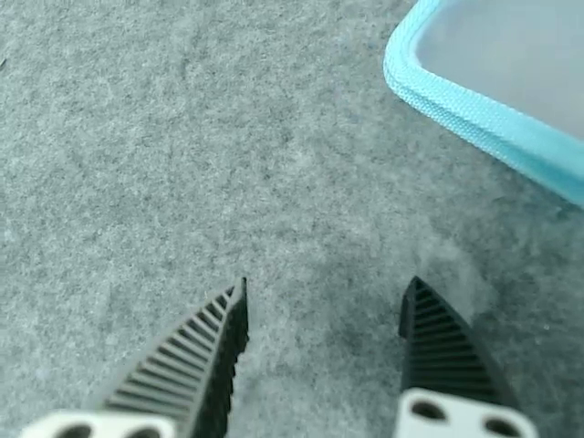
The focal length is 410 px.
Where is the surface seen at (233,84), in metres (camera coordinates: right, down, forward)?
(-0.029, -0.070, 0.212)

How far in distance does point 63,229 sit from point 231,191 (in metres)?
0.095

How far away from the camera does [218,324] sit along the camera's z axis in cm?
10.3

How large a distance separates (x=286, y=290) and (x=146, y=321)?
6.6 cm

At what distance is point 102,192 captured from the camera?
0.215 meters

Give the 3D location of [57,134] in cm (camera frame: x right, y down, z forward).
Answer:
(-13.4, -4.9, 23.9)

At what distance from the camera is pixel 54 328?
0.196 meters

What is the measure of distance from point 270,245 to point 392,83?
0.086 m

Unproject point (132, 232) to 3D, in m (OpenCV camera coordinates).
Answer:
(-0.077, 0.006, 0.201)

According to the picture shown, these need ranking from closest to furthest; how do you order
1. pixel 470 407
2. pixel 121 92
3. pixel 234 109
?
pixel 470 407
pixel 234 109
pixel 121 92

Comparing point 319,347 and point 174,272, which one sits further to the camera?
point 174,272

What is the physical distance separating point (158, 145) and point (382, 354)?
149 millimetres

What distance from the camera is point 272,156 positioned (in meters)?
0.191

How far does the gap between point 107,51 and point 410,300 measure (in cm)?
23.5

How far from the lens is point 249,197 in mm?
187

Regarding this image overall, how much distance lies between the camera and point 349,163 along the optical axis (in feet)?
0.583

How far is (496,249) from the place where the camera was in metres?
0.149

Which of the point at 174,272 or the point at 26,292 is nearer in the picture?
the point at 174,272

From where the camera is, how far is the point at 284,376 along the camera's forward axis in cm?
15.7

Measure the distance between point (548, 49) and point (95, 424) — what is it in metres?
0.199

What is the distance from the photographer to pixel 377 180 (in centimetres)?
17.2

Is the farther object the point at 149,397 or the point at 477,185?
the point at 477,185

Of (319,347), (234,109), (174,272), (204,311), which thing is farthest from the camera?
(234,109)
